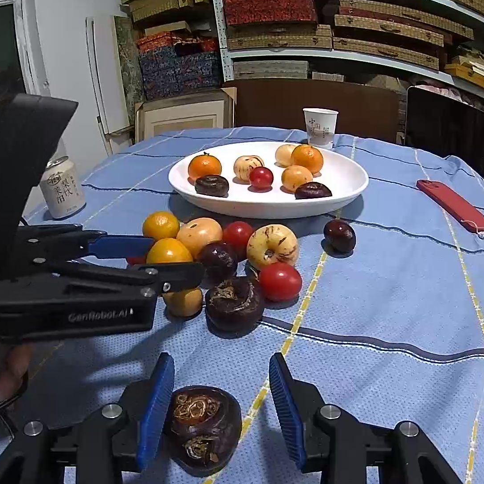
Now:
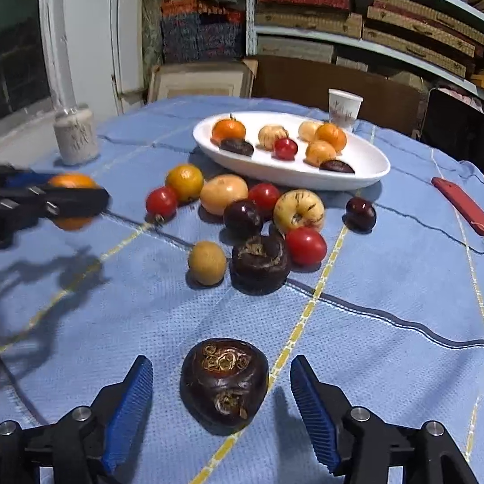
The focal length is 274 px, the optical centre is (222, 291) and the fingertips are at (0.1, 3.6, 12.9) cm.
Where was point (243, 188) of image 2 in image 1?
[216, 229]
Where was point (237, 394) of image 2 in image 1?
[207, 440]
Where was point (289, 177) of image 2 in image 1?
[265, 208]
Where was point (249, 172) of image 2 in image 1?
[224, 209]
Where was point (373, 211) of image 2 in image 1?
[352, 232]
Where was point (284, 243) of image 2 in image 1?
[256, 282]
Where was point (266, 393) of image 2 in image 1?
[239, 436]
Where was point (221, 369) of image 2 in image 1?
[191, 417]
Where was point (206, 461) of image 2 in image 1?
out of view
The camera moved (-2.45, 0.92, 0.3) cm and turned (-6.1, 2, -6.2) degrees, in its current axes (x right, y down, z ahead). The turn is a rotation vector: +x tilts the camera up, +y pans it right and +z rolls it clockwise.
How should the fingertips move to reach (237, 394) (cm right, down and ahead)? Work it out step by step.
In image 1: (207, 440)
Lens distortion: too large to triangulate
Estimated depth ≈ 11.5 cm
Right of the camera ≈ 0.7 cm
Down from the camera ≈ 4.6 cm
Offset = (right, down, depth) − fingertips = (0.7, 4.6, 11.5) − (0.1, 3.6, 12.9) = (0.6, 1.0, -1.4) cm
Is that point where the fingertips would close? yes
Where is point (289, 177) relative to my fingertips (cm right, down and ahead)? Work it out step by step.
In image 1: (265, 208)
Lens distortion: too large to triangulate
Estimated depth ≈ 23.1 cm
Right of the camera ≈ 6.2 cm
Down from the camera ≈ -10.5 cm
Offset = (right, down, depth) − fingertips = (6.2, -10.5, 23.1) − (0.1, 3.6, 12.9) = (6.1, -14.1, 10.2) cm
Is that point where the fingertips would close? no
